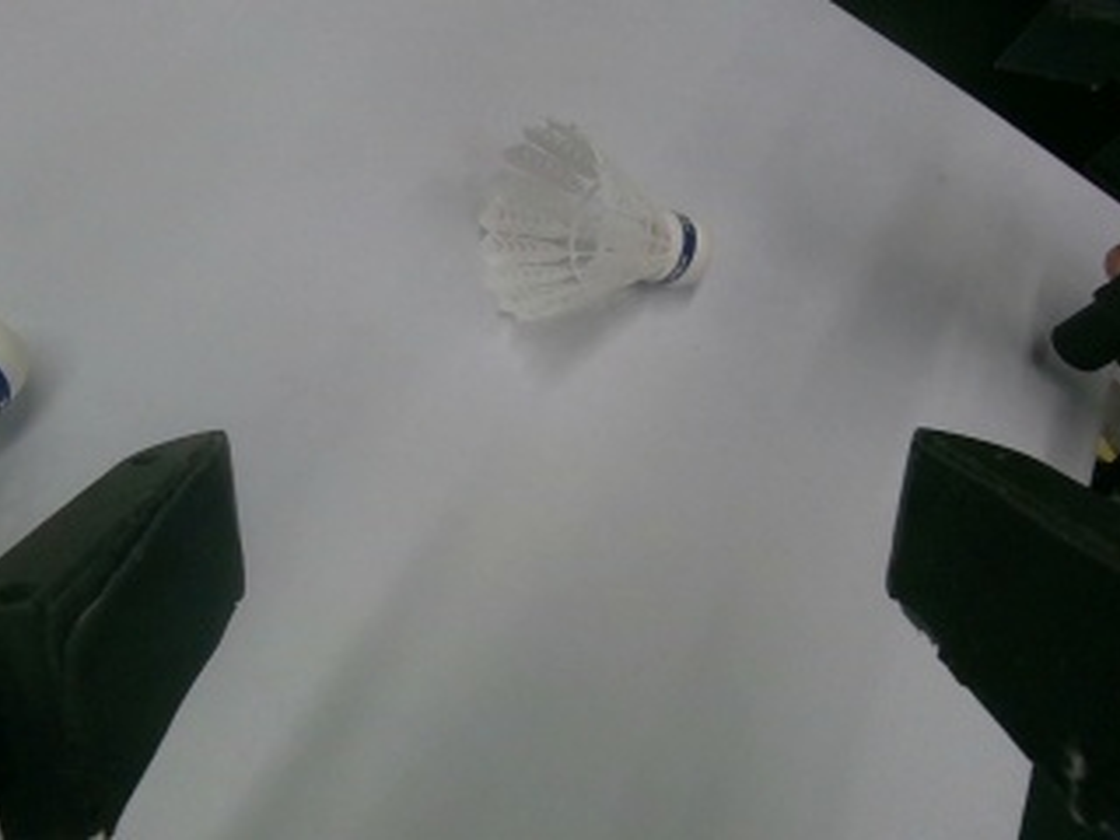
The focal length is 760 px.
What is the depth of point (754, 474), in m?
0.258
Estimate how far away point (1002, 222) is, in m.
0.368
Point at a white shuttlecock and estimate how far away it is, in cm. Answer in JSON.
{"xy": [544, 211], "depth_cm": 26.6}
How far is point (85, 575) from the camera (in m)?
0.065
